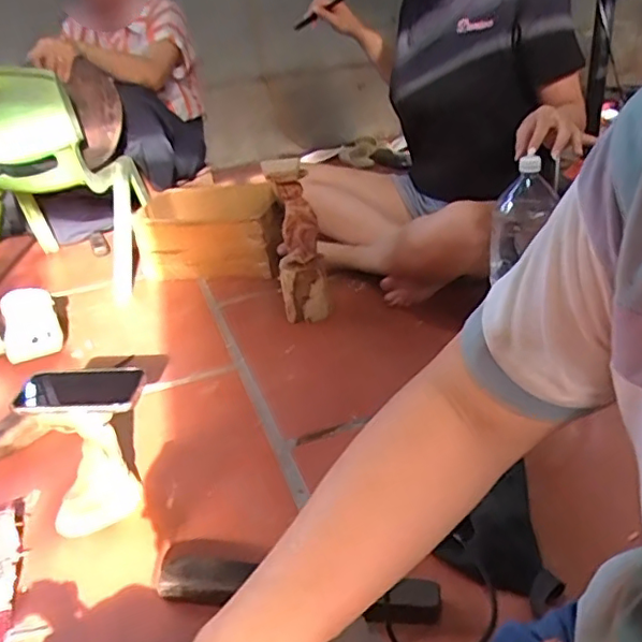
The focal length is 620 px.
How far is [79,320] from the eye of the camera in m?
1.274

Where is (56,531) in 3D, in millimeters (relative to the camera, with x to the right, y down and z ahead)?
(-332, 264, 778)

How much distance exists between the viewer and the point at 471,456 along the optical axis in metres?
0.361

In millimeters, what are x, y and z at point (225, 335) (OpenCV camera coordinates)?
(-181, 28, 1180)

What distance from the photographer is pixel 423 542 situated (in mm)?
347

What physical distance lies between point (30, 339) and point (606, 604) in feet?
3.346

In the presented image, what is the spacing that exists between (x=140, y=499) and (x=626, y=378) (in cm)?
69.3

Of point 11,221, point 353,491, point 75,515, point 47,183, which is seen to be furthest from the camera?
point 11,221

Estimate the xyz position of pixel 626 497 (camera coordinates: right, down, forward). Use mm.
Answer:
(349, 202, 709)

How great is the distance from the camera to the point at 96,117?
1242 millimetres

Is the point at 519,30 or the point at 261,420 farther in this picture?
the point at 519,30

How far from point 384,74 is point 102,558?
1.277 meters

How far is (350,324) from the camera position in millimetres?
1169

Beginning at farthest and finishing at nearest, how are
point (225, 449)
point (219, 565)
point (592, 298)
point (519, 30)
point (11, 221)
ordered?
1. point (11, 221)
2. point (519, 30)
3. point (225, 449)
4. point (219, 565)
5. point (592, 298)

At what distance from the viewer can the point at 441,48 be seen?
1147 mm

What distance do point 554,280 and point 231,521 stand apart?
592 mm

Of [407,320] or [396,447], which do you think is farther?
[407,320]

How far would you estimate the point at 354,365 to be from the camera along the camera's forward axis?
1.070 meters

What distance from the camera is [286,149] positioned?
7.853ft

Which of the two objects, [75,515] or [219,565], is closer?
[219,565]

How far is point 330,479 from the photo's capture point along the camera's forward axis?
356mm

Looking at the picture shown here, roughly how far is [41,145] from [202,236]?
0.347 m

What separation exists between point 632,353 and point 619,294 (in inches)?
1.05
